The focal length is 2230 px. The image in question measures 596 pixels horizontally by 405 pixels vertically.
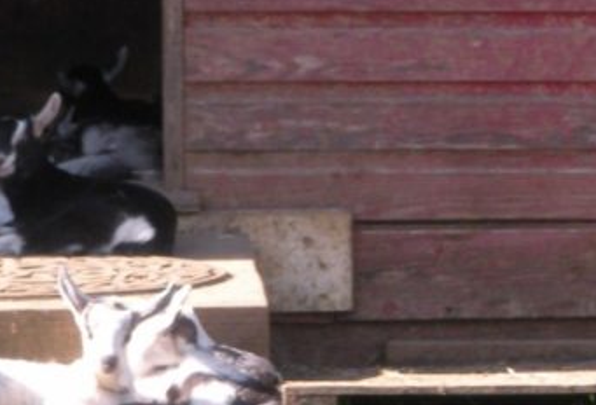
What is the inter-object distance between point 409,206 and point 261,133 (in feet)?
1.93

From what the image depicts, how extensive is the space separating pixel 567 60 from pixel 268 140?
109 cm

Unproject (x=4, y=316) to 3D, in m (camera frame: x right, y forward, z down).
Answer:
(-0.91, 6.93, 0.35)

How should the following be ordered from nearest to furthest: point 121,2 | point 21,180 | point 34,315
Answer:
1. point 34,315
2. point 21,180
3. point 121,2

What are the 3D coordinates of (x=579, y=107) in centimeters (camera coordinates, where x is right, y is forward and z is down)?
(100, 788, -34)

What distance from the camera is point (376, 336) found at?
8.00 meters

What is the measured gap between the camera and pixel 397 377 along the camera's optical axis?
24.1 feet

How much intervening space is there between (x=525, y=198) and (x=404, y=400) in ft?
2.83

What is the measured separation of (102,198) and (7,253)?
45cm

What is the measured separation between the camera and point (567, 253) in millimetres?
7950

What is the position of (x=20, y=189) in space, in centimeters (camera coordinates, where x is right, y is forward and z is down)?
(-101, 820, -5)

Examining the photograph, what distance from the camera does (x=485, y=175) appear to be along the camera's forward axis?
311 inches

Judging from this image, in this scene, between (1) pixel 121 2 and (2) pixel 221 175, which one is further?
(1) pixel 121 2

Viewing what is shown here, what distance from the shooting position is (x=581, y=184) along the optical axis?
792cm

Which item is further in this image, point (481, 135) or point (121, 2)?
point (121, 2)

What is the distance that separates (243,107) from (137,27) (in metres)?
4.45

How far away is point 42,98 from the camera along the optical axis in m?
11.8

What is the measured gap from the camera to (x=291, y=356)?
7.98 meters

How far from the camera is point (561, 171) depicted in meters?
7.91

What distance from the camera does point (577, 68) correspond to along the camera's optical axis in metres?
7.86

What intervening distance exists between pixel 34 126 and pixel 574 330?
7.02 feet

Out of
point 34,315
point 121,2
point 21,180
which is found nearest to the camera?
point 34,315
